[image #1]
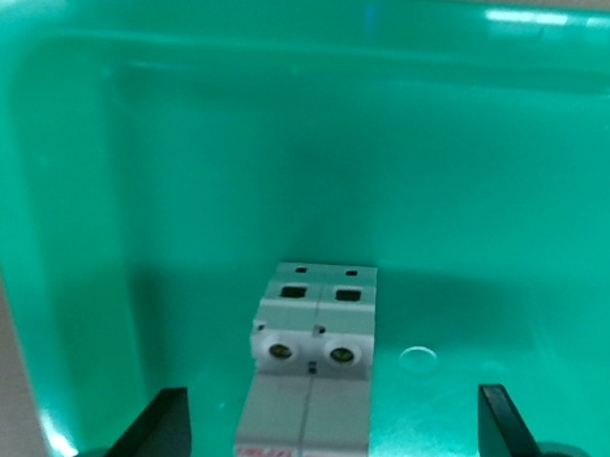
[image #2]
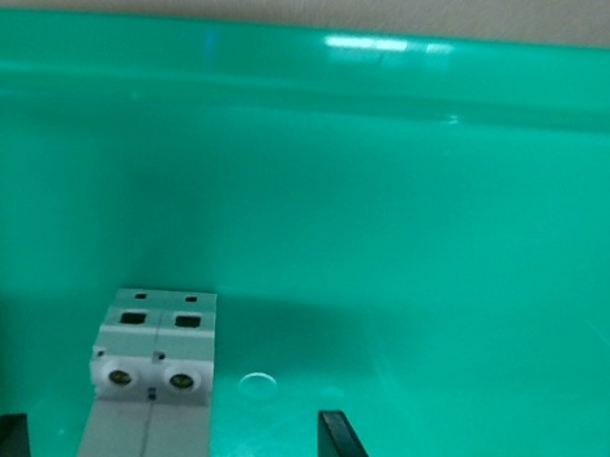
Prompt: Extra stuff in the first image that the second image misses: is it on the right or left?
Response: left

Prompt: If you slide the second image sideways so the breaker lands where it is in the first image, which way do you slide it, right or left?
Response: right

